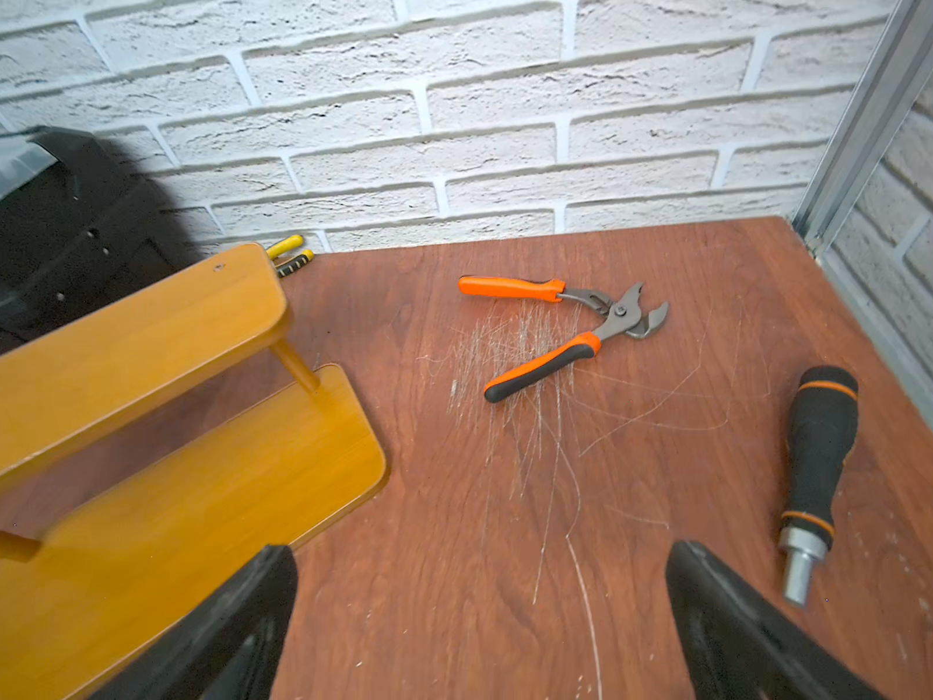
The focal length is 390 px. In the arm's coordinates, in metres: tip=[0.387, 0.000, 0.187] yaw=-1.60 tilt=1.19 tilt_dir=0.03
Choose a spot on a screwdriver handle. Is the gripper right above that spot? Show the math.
Screwdriver handle: at (820, 455)
Where the gripper would land: (526, 654)
Gap right in the image ≈ 0.193 m
Gap up in the image ≈ 0.093 m
Image right, in the arm's axes = (cos(yaw), sin(yaw)) = (cos(-1.60), sin(-1.60)) = (-0.029, -1.000)
Image up, in the arm's axes = (-sin(yaw), cos(yaw)) = (1.000, -0.029)
Move = gap right * image right + gap up * image up = 0.193 * (-0.029, -1.000) + 0.093 * (1.000, -0.029) = (0.087, -0.196) m
Goal = tip + move = (0.387, 0.000) + (0.087, -0.196) = (0.474, -0.196) m
Length of the move = sqrt(0.087^2 + (-0.196)^2) = 0.214 m
Lined up (within 0.02 m)? 0.214 >= 0.02, so no
